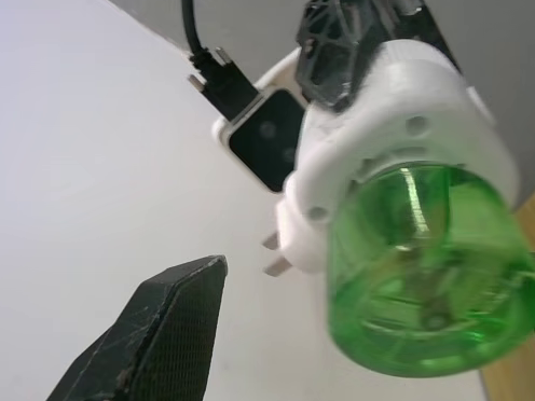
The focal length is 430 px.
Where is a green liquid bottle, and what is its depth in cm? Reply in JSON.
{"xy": [438, 285], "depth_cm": 8.3}
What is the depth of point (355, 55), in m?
0.11
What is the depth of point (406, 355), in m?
0.09
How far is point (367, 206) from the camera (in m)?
0.09
